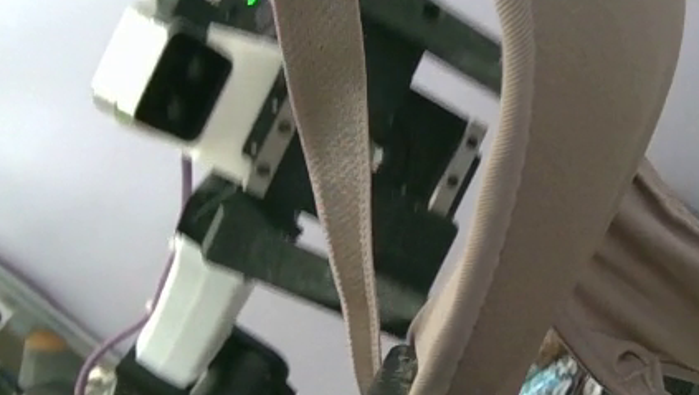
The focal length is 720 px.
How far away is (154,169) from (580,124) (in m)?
0.897

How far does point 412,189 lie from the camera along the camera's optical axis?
0.327 metres

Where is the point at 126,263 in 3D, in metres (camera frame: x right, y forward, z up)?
(-0.293, 1.002, -0.091)

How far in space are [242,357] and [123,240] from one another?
441 mm

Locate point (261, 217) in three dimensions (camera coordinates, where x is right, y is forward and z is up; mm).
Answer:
(-34, 295, -9)

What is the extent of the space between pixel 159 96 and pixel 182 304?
275 millimetres

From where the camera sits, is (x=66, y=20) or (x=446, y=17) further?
(x=66, y=20)

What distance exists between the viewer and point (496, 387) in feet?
0.327

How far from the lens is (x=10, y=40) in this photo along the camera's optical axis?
91.2 cm

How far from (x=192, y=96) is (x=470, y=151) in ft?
0.405

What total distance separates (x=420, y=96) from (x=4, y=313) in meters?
0.899

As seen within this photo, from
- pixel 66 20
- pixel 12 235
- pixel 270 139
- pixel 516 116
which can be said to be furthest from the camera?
pixel 12 235

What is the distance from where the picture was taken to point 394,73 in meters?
0.309

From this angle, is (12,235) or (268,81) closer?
(268,81)

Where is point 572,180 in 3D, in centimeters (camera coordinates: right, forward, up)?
(3.0, 9.5, 0.2)

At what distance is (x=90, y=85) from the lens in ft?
3.018

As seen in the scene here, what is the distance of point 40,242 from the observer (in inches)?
39.80

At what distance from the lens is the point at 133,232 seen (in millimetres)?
985

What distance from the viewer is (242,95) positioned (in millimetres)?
311

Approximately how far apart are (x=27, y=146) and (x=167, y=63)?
2.474 feet

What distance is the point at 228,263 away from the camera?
290 millimetres

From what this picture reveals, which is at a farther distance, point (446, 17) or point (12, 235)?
point (12, 235)

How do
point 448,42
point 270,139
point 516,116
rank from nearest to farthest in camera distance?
point 516,116
point 448,42
point 270,139
